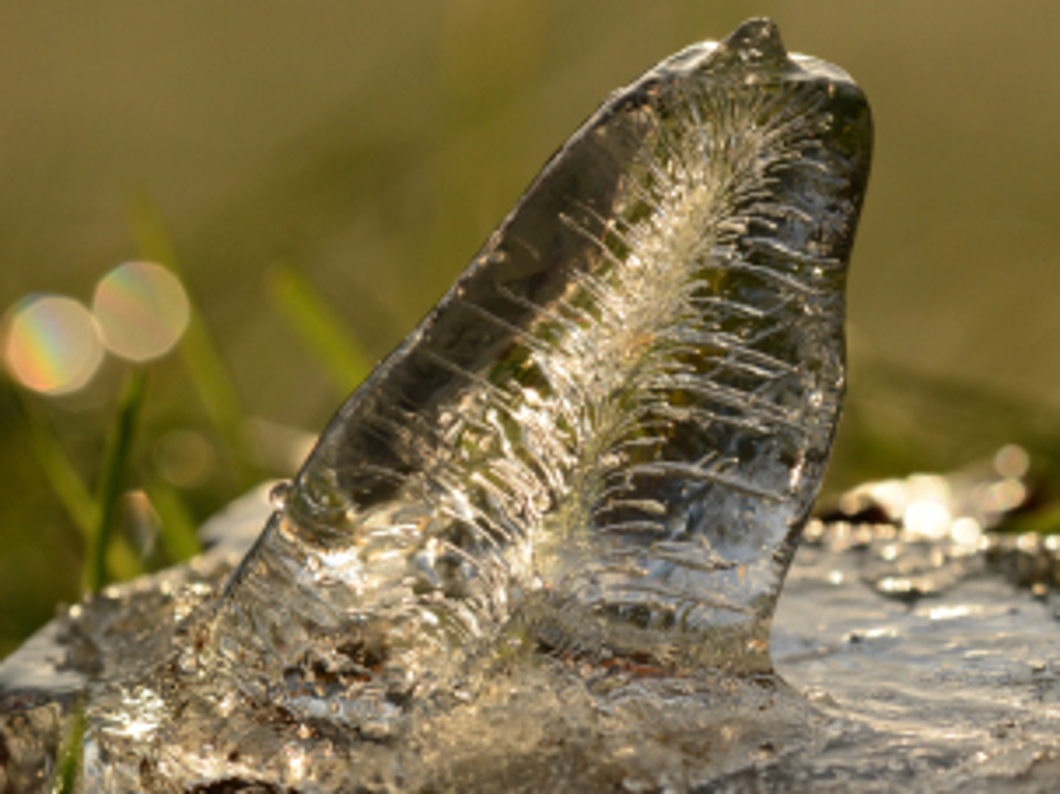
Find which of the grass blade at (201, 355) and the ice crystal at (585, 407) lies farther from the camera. The grass blade.
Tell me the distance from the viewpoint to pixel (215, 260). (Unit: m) 0.303 m.
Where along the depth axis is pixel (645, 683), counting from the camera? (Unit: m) 0.157 m.
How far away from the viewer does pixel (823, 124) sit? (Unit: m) 0.162 m.
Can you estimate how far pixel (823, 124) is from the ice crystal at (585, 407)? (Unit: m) 0.026 m.
